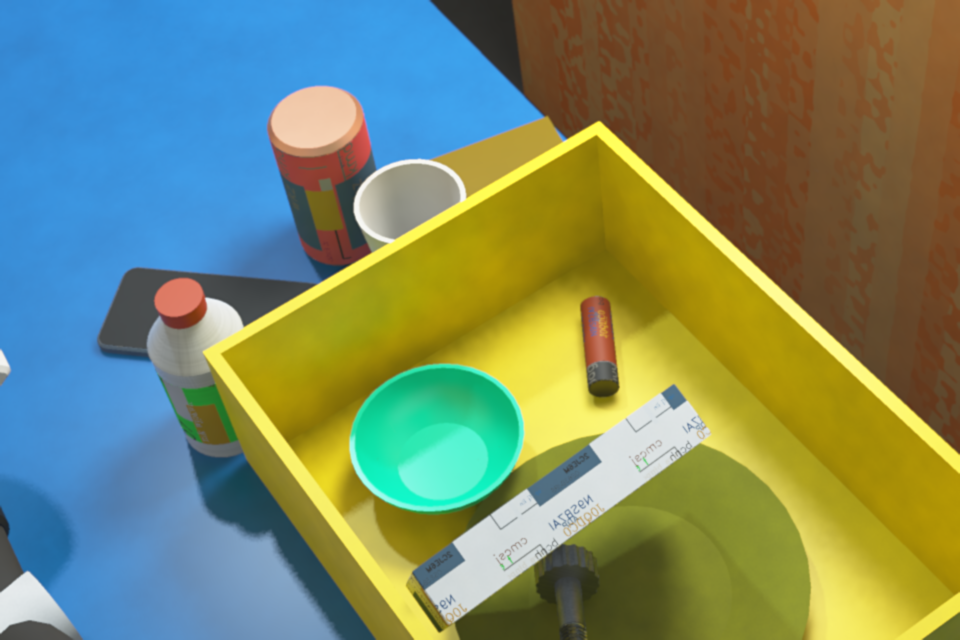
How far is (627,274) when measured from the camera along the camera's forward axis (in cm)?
116.9

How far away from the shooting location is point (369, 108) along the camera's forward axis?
1.30m

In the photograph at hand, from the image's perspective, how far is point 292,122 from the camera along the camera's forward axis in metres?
1.13

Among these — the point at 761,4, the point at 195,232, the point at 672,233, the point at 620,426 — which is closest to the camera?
the point at 620,426

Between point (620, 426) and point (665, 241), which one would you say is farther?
point (665, 241)

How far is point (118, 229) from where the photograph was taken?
1.25m

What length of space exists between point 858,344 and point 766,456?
65.0cm

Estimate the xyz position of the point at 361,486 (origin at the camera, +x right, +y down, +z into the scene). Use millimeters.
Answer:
(-77, 108, 1087)

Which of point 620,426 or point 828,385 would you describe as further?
point 828,385

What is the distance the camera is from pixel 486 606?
3.308 ft

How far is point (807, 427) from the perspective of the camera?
104.9cm

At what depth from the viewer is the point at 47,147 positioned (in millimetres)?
1317

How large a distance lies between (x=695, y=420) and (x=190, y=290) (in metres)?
0.33

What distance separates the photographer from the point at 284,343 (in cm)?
104.7

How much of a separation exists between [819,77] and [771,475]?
544 mm

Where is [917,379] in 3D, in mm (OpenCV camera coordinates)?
(421, 57, 1610)

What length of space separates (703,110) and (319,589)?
33.22 inches
